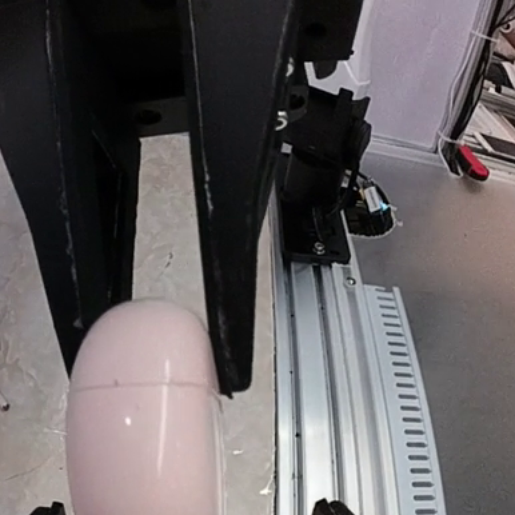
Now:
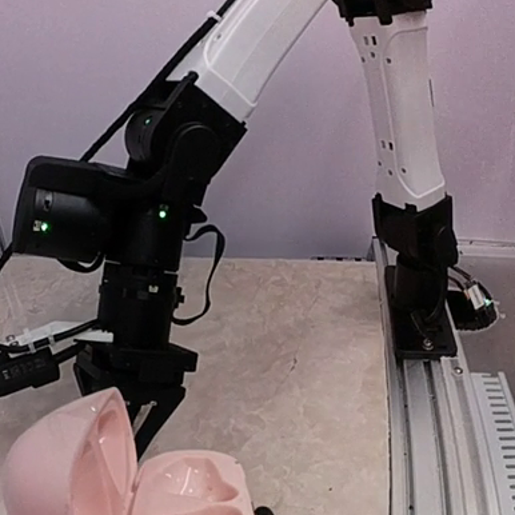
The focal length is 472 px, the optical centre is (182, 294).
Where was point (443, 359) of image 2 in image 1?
[335, 266]
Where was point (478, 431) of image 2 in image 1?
[370, 353]
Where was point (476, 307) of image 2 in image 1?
[372, 210]
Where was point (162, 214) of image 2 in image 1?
moved
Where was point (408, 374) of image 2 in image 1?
[296, 279]
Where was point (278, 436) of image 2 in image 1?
hidden
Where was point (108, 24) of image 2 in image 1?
out of view
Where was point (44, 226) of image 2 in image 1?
moved
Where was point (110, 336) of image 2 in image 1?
moved
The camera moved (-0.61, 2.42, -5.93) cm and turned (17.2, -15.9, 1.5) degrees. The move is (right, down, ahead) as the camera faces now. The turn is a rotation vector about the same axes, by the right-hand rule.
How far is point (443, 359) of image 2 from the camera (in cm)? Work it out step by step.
Match in image 1: (335, 266)
Lens distortion: too large to triangulate
Depth ≈ 43.5 cm
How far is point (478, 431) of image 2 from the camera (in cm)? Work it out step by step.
Match in image 1: (370, 353)
Lens distortion: too large to triangulate
Depth ≈ 34.6 cm
